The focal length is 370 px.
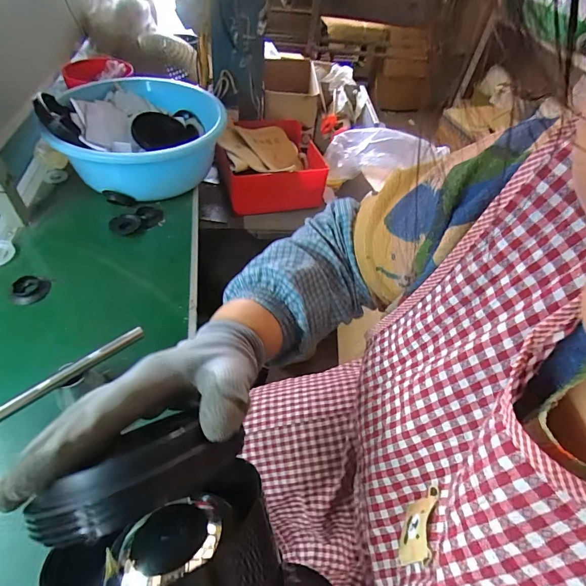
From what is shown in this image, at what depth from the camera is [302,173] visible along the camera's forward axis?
91.8cm

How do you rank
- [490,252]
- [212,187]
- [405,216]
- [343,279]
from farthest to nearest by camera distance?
[212,187], [343,279], [405,216], [490,252]

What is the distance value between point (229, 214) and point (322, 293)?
700mm

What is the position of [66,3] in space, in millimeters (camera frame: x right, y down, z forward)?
(-626, -800, 1019)

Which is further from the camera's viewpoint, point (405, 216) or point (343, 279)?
point (343, 279)

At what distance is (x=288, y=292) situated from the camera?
12.63 inches

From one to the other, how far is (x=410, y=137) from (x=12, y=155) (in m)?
1.16

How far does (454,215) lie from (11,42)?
154.1 centimetres

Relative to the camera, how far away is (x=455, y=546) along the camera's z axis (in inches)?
7.19

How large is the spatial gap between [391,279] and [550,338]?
15.3 centimetres

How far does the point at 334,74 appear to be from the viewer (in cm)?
189.1

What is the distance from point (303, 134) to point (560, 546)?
1228 millimetres

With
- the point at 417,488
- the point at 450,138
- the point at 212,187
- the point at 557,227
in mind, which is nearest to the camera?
the point at 557,227

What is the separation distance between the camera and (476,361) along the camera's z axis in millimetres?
225

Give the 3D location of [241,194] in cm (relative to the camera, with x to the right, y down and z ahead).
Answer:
(-12.9, -24.6, 92.3)

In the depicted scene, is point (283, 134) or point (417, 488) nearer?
point (417, 488)

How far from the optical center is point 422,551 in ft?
0.70

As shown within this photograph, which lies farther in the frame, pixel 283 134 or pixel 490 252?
pixel 283 134

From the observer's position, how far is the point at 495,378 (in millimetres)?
219

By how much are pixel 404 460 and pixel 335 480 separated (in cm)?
21.9

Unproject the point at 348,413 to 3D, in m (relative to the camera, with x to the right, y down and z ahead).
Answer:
(0.070, 0.153, 0.468)

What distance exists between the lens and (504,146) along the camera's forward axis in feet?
0.78

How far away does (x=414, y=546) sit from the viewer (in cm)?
22.1
